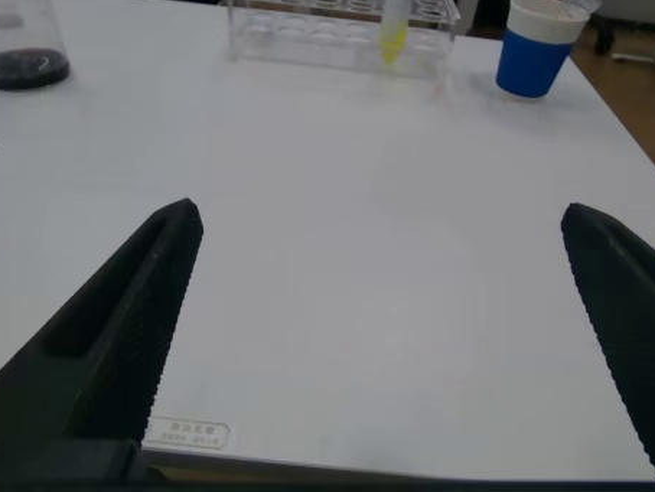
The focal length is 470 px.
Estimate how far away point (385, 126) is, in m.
0.443
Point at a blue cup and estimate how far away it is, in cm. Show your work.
Position in the image: (547, 22)
Endpoints: (504, 39), (567, 55)
Size in the image = √((567 − 504)² + (55 − 39)²) = 65 px
Real size ≈ 6.4 cm
Distance = focal length × real size ÷ size in the image = 470 × 6.4 ÷ 65 = 46.3 cm
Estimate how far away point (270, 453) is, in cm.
21.5
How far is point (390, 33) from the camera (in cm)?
49.6
